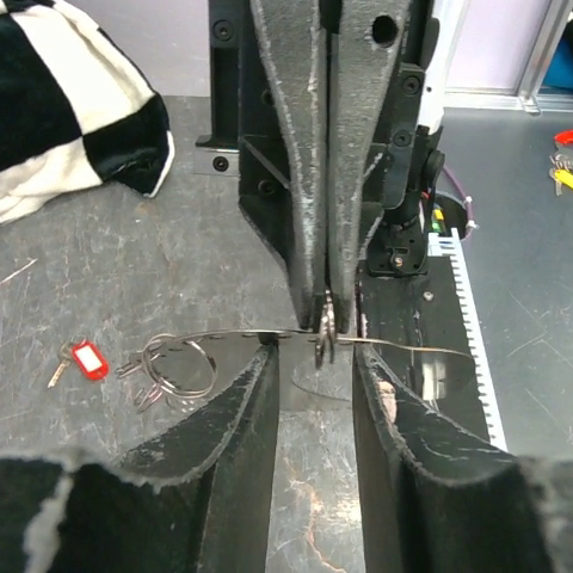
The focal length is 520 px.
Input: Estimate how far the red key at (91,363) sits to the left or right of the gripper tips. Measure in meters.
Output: Left by 0.223 meters
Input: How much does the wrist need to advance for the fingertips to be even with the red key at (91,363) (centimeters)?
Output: 18.7 centimeters
